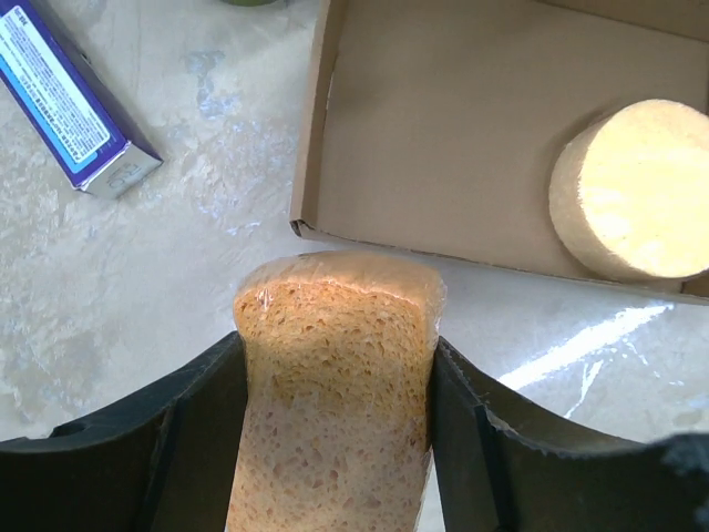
Question: Checking: how far is pixel (174, 468) from pixel (531, 311) (inches)? Leave out the unit.
Answer: 10.2

Question: How much farther away does pixel (614, 397) sit than pixel (174, 468) (inches)? Leave out the unit.
Answer: 8.0

Question: Next, the distance between pixel (486, 344) and pixel (558, 259). Answer in inches. Leave out the unit.
Answer: 2.8

